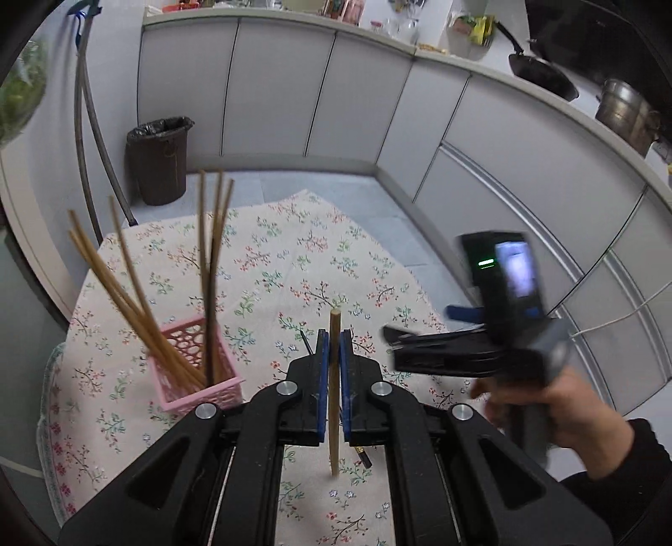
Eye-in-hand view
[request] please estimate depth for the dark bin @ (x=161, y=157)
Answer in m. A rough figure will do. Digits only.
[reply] 0.69
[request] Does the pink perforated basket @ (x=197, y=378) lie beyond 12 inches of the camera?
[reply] nope
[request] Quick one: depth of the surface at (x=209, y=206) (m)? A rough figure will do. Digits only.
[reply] 0.89
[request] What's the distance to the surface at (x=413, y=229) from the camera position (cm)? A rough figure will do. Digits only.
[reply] 111
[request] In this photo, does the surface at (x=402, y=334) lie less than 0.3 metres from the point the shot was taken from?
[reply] yep
